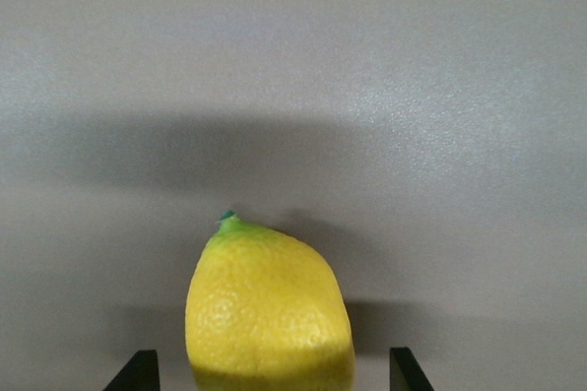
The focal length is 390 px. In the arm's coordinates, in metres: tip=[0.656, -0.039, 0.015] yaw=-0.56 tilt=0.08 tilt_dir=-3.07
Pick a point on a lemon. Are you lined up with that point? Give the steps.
Lemon: at (268, 331)
Spot straight below the gripper: (275, 353)
Error right in the picture ≈ 0.003 m
Error up in the picture ≈ 0.028 m
Picture right, in the arm's axes = (cos(yaw), sin(yaw)) = (cos(-0.56), sin(-0.56)) = (0.847, -0.531)
Picture up, in the arm's axes = (-sin(yaw), cos(yaw)) = (0.531, 0.847)
Move = error right * picture right + error up * picture up = 0.003 * (0.847, -0.531) + 0.028 * (0.531, 0.847) = (0.017, 0.022) m
New position = tip + move = (0.656, -0.039) + (0.017, 0.022) = (0.673, -0.017) m
Distance to move = sqrt(0.017^2 + 0.022^2) = 0.028 m
Lined up (within 0.02 m)? 0.028 >= 0.02, so no
